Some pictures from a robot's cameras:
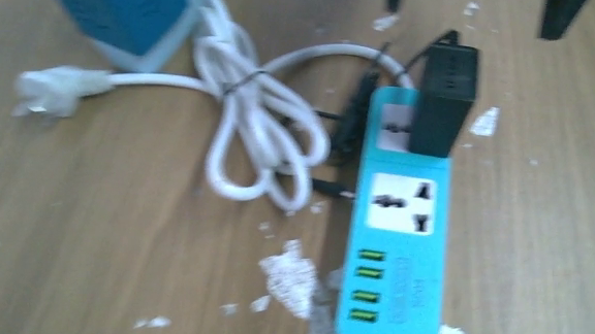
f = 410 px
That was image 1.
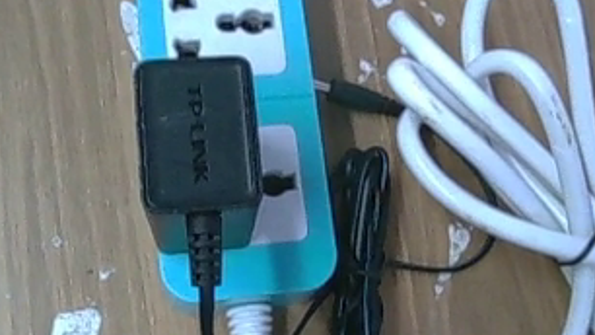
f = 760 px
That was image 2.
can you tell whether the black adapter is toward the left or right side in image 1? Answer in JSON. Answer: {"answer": "right"}
